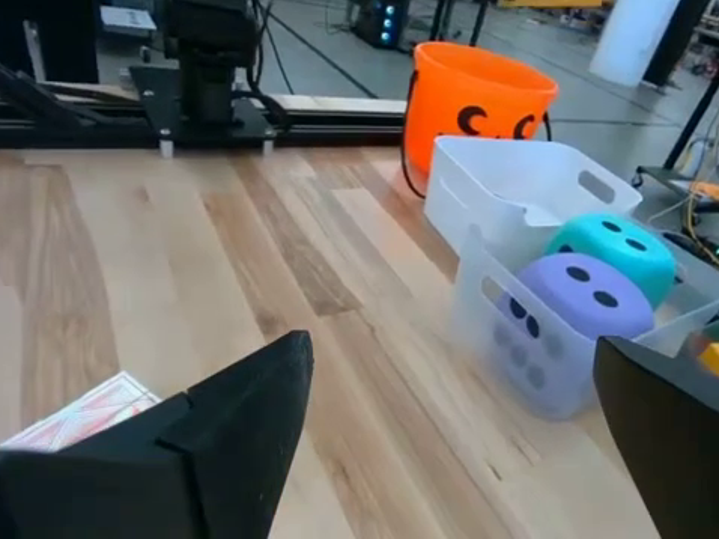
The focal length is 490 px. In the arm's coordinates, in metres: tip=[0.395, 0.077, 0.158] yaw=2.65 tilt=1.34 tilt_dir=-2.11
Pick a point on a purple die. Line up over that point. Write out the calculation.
Purple die: at (591, 297)
Where the gripper would land: below the image
Offset right in the image ≈ 0.128 m
Offset up in the image ≈ 0.174 m
Image right, in the arm's axes = (cos(yaw), sin(yaw)) = (cos(2.65), sin(2.65)) = (-0.882, 0.472)
Image up, in the arm's axes = (-sin(yaw), cos(yaw)) = (-0.472, -0.882)
Move = offset right × image right + offset up × image up = 0.128 × (-0.882, 0.472) + 0.174 × (-0.472, -0.882) = (-0.195, -0.093) m
New position = tip + move = (0.395, 0.077) + (-0.195, -0.093) = (0.200, -0.016) m
Distance to move = √((-0.195)² + (-0.093)²) = 0.216 m
Lined up to begin with (within 0.02 m)? 0.216 ≥ 0.02, so no
